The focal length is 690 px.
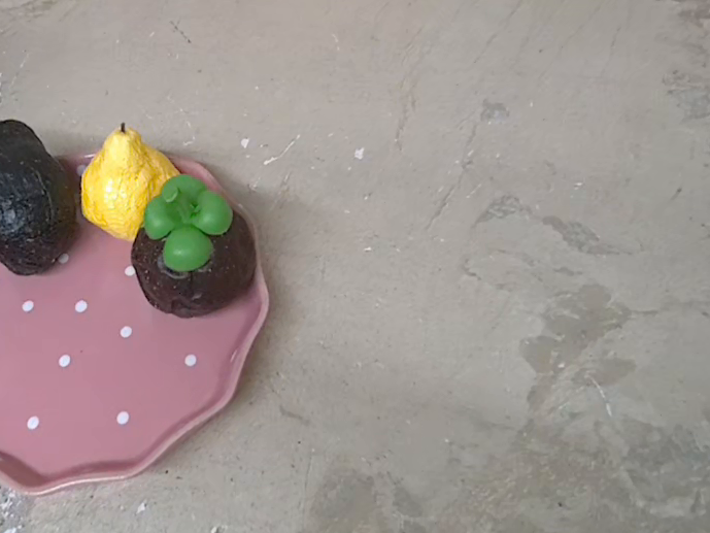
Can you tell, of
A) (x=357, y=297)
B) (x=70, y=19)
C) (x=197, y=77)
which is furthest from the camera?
(x=70, y=19)

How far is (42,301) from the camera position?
357 millimetres

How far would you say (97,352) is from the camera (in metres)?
0.343

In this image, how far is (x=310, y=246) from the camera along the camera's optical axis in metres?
0.396

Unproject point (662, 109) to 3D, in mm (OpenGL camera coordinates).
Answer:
(170, 86, -456)

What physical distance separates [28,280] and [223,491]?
0.517 feet

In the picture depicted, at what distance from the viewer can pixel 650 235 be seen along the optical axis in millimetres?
407

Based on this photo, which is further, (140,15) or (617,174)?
(140,15)

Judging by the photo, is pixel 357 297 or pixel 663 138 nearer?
pixel 357 297

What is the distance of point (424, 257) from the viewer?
15.50 inches

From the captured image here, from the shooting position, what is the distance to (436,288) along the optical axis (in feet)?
1.262

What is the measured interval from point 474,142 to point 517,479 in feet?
0.616

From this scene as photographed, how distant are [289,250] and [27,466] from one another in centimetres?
17.5

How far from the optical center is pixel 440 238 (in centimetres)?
40.1

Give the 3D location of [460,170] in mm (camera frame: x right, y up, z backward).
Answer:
(56, 52, -428)

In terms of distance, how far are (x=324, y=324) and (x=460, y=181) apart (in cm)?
11.7

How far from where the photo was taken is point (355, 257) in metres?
0.392

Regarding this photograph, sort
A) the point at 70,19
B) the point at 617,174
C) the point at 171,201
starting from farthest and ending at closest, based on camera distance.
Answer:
1. the point at 70,19
2. the point at 617,174
3. the point at 171,201

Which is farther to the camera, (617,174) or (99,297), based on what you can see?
(617,174)

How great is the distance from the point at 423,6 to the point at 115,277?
0.938 feet

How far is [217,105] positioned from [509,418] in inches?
9.89

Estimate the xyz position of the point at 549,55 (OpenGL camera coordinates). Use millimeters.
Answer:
(117, 126, -480)

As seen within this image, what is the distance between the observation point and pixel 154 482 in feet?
1.052
